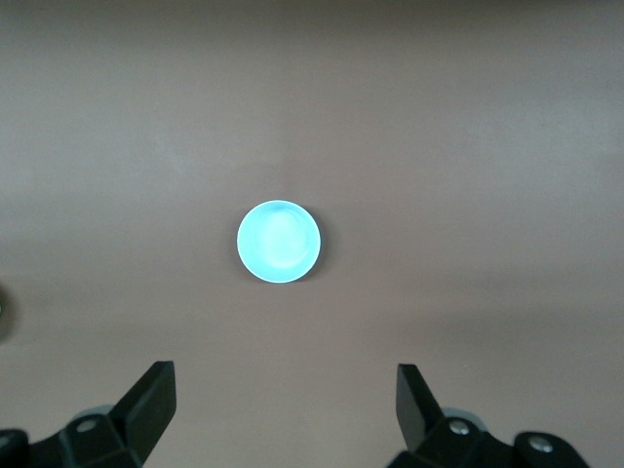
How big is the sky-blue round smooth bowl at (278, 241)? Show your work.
True span ≈ 12.3 cm
Edge pixels: (237, 241), (320, 241)
Span in pixels = 320 - 237 = 83 px
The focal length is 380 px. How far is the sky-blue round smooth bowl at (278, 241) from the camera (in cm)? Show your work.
Depth = focal length × true span / span in pixels = 380 × 12.3 / 83 = 56.3 cm
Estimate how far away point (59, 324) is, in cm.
61.6
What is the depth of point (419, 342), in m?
0.591
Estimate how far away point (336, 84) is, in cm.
56.2
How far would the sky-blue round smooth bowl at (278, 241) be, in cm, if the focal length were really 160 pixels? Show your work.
Depth = focal length × true span / span in pixels = 160 × 12.3 / 83 = 23.7 cm
